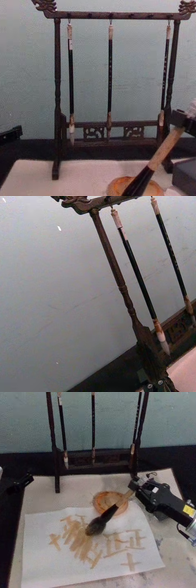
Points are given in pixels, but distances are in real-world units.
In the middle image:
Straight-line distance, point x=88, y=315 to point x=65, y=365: fourteen centimetres.
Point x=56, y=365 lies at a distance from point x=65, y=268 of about twenty-three centimetres.
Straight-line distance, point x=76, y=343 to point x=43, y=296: fourteen centimetres.
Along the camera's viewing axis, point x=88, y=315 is thirty-nine centimetres out.
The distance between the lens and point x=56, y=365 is forty centimetres.
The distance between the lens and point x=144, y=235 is thirty-nine centimetres.
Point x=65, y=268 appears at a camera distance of thirty-six centimetres.
